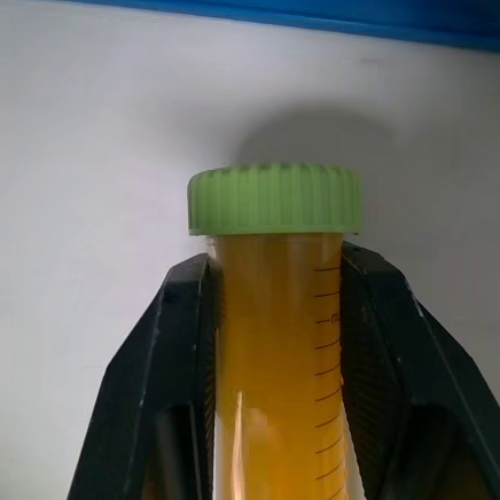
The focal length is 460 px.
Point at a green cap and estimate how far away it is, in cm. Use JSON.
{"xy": [275, 201], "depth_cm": 7.8}
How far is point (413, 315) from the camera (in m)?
0.069
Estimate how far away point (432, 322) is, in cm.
6.8
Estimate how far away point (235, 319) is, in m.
0.085
